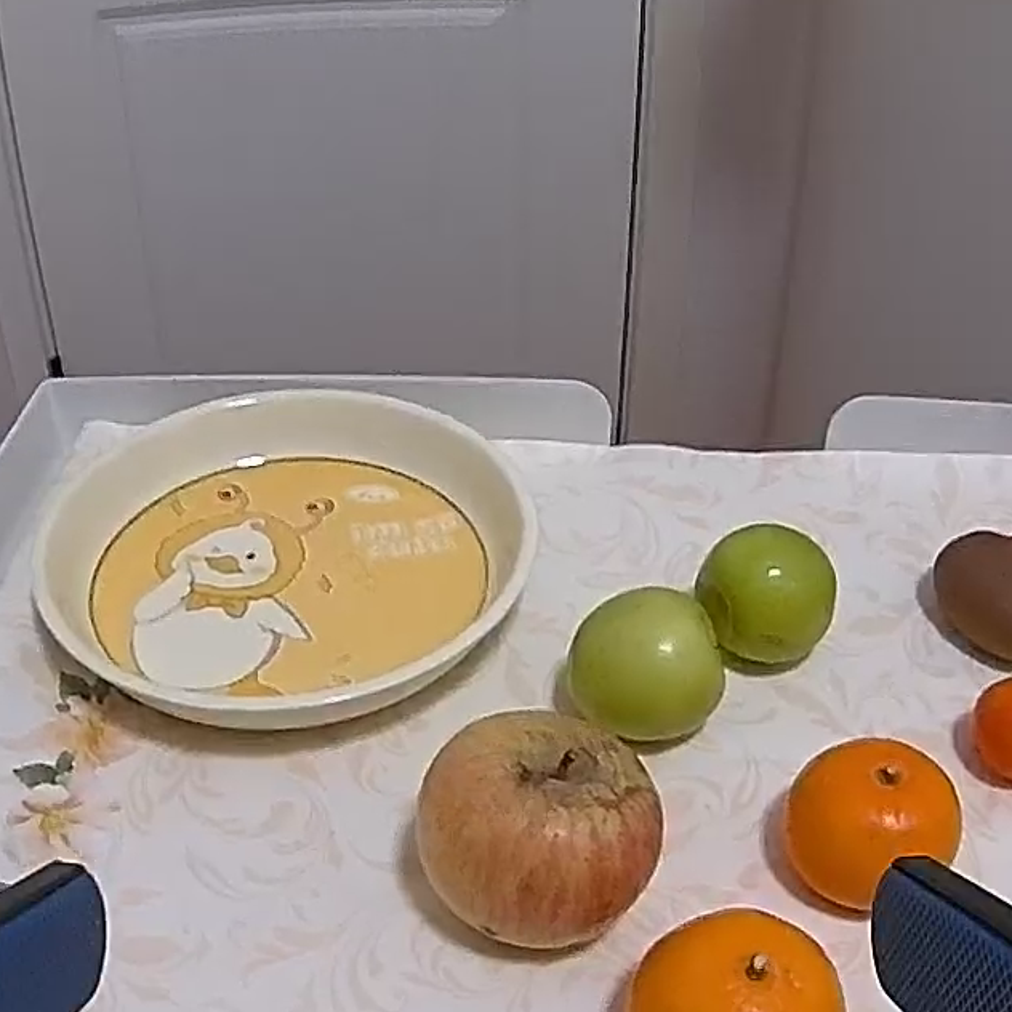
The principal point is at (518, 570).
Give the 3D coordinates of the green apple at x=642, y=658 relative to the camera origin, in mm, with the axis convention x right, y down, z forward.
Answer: (52, 20, 403)
